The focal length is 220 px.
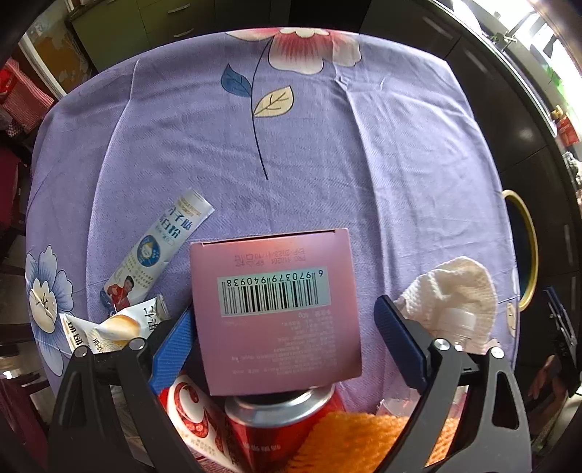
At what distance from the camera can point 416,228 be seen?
171mm

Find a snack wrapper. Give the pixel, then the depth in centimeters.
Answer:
[116, 327], 10.0 centimeters

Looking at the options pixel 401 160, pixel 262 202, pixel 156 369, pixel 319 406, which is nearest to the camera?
pixel 156 369

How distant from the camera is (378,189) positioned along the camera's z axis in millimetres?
171

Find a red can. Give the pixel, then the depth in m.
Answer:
(276,411), 0.084 m

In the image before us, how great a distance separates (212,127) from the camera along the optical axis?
0.169m

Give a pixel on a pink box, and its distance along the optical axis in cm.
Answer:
(276, 309), 9.6 cm

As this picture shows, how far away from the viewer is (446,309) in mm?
129

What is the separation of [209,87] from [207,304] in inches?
8.06

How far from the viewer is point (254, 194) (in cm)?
16.2

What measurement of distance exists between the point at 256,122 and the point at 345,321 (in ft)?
0.551

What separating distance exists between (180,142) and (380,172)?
17.4cm

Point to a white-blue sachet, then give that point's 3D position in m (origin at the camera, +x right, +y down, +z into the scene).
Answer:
(164, 247), at (-0.077, 0.006, 0.122)

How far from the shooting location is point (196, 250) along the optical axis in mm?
97

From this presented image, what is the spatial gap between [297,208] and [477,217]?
20.7cm

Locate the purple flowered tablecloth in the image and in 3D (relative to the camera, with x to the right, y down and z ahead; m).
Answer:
(291, 163), at (0.002, -0.058, 0.169)

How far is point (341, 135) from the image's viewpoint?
180mm

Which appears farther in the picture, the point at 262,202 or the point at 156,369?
the point at 262,202

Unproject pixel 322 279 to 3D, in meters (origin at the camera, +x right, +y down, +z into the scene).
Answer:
(0.015, 0.019, 0.101)

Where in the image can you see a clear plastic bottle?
(460, 322)

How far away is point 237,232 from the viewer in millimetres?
155

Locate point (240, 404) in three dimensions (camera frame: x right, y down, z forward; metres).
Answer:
(-0.025, 0.086, 0.091)

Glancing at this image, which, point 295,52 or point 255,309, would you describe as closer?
point 255,309
